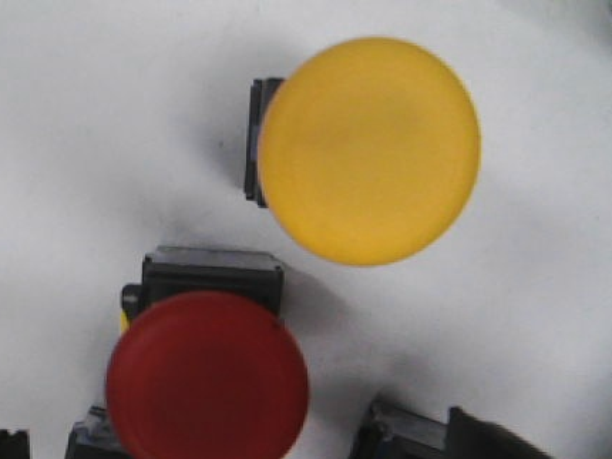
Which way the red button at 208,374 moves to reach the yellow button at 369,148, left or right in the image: right.
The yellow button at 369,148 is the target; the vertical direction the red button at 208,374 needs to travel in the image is up.
